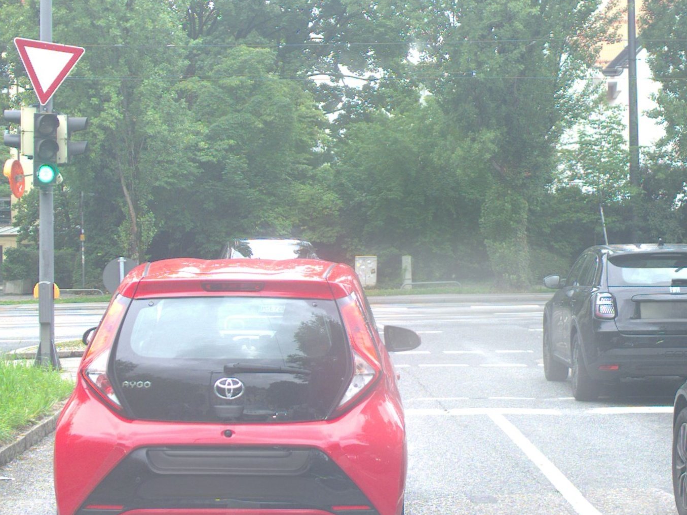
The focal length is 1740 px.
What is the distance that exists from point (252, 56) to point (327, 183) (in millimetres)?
5067

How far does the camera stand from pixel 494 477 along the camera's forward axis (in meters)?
11.5

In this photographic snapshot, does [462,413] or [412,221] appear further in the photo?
[412,221]

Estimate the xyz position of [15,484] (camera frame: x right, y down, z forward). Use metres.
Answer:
(-2.06, 1.42, 10.93)

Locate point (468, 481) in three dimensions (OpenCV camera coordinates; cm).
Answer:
(82, 147, 1146)

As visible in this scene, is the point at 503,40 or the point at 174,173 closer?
the point at 503,40

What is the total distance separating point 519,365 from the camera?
2162cm

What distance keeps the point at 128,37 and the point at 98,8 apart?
6.27 feet

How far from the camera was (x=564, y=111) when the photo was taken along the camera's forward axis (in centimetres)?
5051

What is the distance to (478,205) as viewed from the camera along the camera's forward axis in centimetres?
5821

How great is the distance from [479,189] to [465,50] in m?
9.80

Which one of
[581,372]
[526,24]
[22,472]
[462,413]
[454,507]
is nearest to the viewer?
[454,507]

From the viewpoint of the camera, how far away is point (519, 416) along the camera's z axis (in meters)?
15.5

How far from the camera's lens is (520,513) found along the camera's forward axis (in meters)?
10.1

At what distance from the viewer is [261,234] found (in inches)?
2277

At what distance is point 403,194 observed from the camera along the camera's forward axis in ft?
190

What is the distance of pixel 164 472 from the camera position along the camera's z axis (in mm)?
7492

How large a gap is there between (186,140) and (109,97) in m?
7.05

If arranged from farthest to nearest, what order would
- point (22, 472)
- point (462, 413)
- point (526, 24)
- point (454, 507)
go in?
1. point (526, 24)
2. point (462, 413)
3. point (22, 472)
4. point (454, 507)

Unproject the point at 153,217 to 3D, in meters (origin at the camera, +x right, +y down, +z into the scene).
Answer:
(-5.72, -1.20, 52.28)

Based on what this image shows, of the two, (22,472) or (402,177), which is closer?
(22,472)

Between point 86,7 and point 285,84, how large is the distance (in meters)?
10.0

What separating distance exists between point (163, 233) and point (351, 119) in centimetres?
2224
